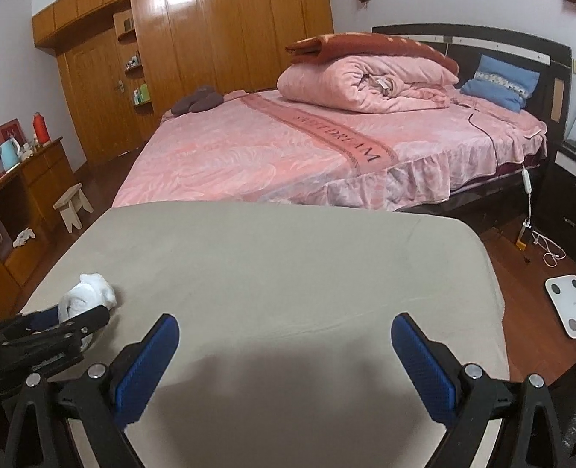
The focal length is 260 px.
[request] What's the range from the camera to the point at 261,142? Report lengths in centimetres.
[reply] 70.7 centimetres
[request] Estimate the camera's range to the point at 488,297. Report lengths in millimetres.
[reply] 174 millimetres
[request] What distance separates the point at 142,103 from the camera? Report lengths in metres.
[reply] 2.415 metres
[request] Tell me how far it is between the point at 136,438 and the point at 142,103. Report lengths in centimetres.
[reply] 325.1 centimetres
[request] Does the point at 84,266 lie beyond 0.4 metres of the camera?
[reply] no
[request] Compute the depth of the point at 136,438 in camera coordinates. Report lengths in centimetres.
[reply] 11.4 centimetres
